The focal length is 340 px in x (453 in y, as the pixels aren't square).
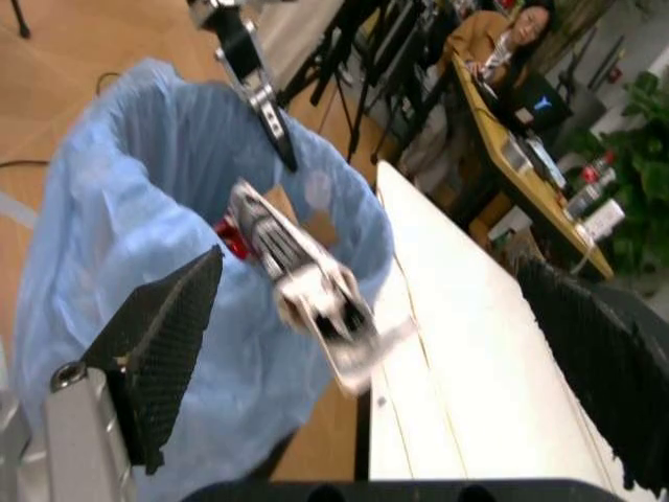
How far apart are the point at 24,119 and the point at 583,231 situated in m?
2.159

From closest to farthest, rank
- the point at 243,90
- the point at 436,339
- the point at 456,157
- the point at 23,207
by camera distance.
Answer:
the point at 243,90 < the point at 436,339 < the point at 23,207 < the point at 456,157

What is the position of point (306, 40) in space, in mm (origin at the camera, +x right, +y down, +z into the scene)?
(-70, -474, 1000)

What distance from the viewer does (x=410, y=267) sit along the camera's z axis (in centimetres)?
45.3

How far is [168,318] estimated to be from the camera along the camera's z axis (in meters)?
0.076

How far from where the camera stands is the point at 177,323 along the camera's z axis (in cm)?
8.0

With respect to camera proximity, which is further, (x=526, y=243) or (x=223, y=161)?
(x=526, y=243)

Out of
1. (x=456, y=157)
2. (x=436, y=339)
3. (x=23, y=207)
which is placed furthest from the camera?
(x=456, y=157)

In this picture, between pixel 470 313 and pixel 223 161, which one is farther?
pixel 470 313

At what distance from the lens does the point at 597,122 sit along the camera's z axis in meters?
2.476

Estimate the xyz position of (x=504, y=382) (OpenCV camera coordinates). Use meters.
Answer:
(0.230, 0.127, 0.445)

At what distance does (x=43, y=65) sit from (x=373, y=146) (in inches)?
72.24

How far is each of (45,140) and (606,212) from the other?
213.4 cm

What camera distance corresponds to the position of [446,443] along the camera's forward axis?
0.326m

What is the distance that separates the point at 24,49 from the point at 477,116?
5.879 feet

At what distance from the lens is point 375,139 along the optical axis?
2.524m

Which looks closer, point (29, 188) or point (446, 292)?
point (446, 292)

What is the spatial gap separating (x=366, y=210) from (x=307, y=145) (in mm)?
83

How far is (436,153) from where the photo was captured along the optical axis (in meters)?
2.211

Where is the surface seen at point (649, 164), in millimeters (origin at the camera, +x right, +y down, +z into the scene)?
(1917, -404, 2012)

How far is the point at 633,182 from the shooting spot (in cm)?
206.6

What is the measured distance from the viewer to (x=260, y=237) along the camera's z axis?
0.219 meters

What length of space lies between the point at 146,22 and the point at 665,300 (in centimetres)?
332.4
